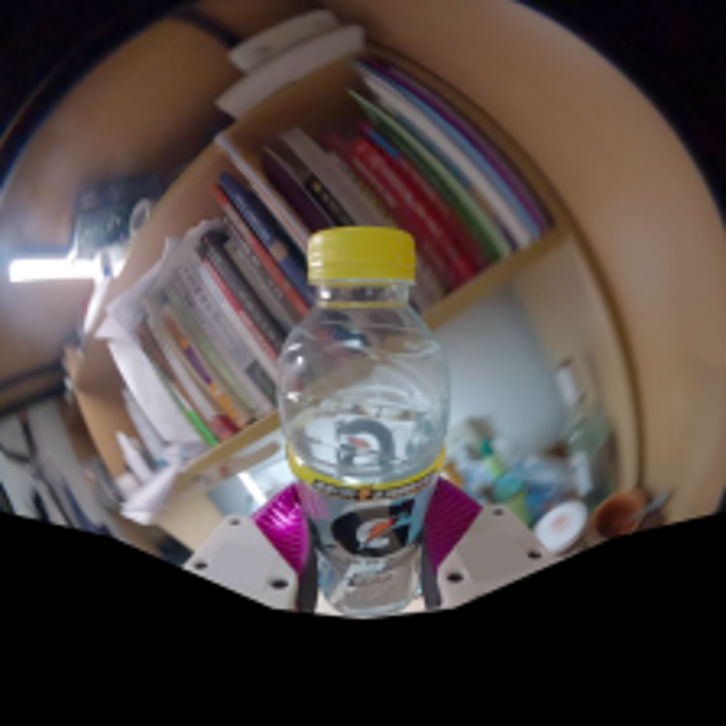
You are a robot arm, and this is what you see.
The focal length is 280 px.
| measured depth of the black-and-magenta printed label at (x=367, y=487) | 7.7 cm |
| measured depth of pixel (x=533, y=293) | 39.3 cm |
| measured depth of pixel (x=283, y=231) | 29.6 cm |
